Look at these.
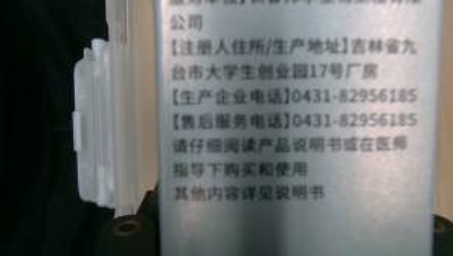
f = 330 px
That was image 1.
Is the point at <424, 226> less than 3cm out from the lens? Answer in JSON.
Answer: {"answer": false}
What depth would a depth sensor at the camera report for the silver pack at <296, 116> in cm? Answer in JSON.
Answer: {"answer_cm": 5.8}
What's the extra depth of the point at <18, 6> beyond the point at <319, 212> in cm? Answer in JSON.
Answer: {"answer_cm": 22.1}
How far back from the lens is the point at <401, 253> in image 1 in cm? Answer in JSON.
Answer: {"answer_cm": 6.0}
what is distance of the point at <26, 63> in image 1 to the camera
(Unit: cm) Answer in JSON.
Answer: {"answer_cm": 27.0}
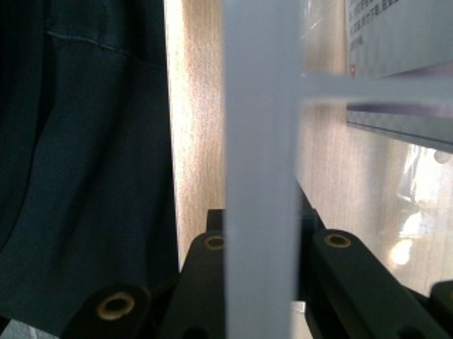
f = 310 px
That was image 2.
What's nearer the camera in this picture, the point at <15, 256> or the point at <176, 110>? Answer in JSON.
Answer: {"answer": "point at <176, 110>"}
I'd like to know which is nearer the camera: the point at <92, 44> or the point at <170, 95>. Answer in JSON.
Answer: {"answer": "point at <170, 95>"}
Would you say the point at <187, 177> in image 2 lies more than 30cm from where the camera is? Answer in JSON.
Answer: {"answer": false}
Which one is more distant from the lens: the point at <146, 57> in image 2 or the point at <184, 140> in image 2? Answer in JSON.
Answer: {"answer": "point at <146, 57> in image 2"}
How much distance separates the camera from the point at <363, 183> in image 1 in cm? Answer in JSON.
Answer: {"answer_cm": 5.9}
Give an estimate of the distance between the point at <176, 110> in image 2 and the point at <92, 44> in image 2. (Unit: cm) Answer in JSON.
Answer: {"answer_cm": 9.6}
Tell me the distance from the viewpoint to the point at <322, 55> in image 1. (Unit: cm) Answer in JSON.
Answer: {"answer_cm": 5.7}
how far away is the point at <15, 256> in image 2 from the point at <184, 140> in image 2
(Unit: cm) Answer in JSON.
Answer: {"answer_cm": 16.0}
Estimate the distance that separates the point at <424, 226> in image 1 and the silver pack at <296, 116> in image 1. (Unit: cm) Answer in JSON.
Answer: {"answer_cm": 3.2}
